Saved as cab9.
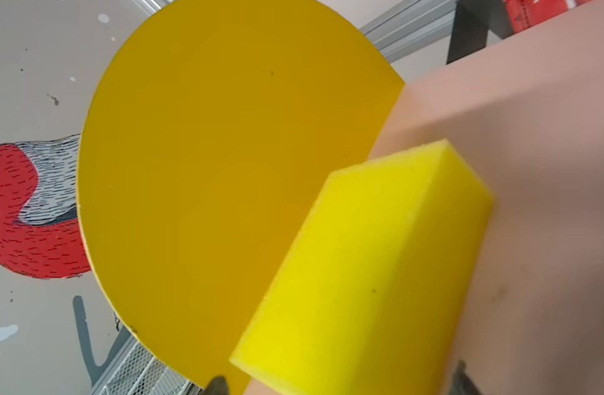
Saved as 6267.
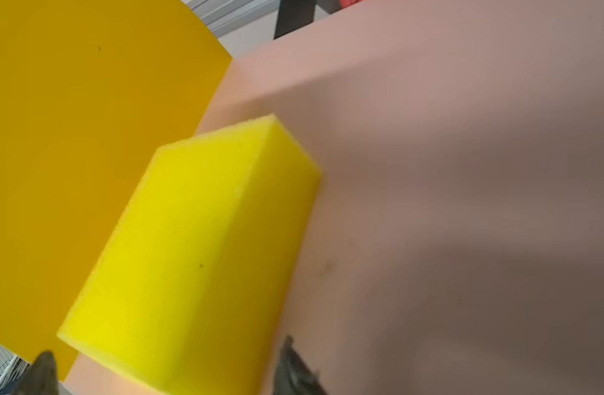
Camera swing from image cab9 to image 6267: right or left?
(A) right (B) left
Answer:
A
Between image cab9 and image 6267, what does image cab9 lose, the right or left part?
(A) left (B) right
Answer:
B
